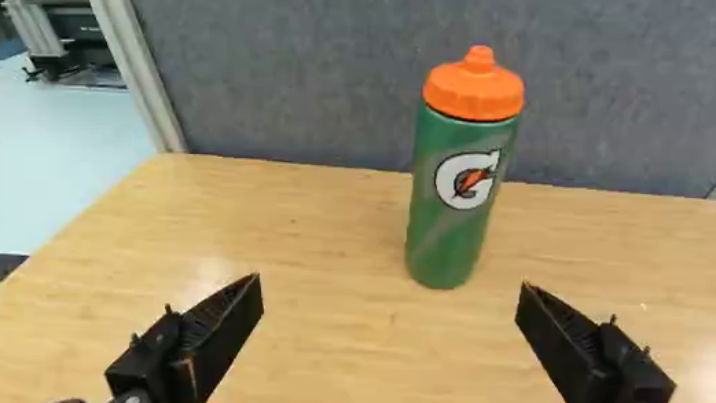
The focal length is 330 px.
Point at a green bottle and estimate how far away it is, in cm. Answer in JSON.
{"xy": [473, 98], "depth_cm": 20.7}
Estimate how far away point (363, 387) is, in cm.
26.0
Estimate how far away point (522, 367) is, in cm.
27.3
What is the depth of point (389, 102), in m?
0.452
